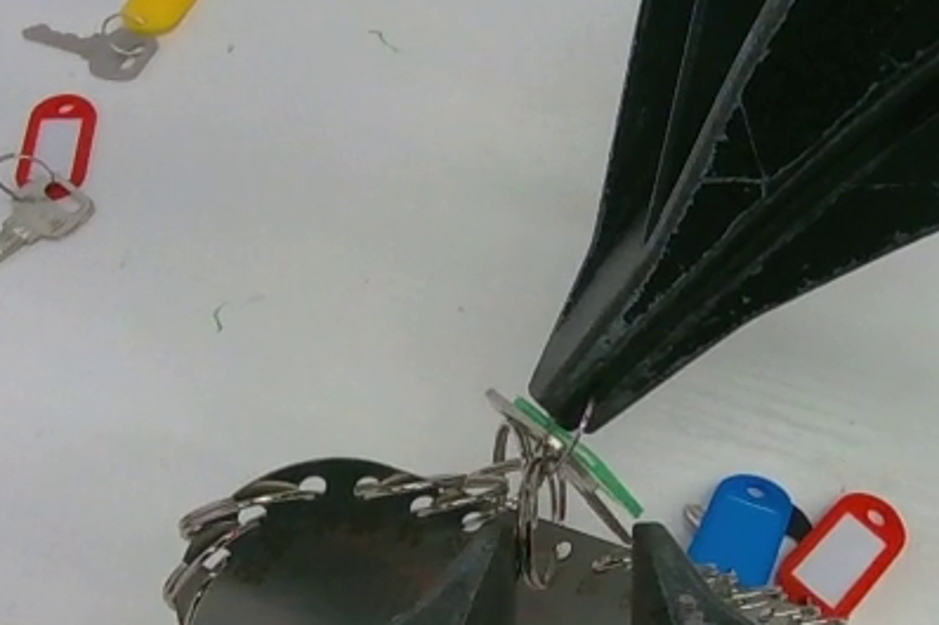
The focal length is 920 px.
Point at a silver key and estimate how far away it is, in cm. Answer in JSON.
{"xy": [116, 53], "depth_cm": 34.5}
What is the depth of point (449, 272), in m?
0.302
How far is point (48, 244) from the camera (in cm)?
30.3
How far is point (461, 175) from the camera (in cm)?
32.1
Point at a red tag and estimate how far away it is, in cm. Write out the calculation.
Location: (857, 541)
Opposite edges: (815, 530), (876, 581)
Size in the image = √((876 − 815)² + (581 − 530)²) = 80 px
Physical size ≈ 2.1 cm
Distance = focal length × physical size ÷ size in the image = 920 × 2.1 ÷ 80 = 24.1 cm
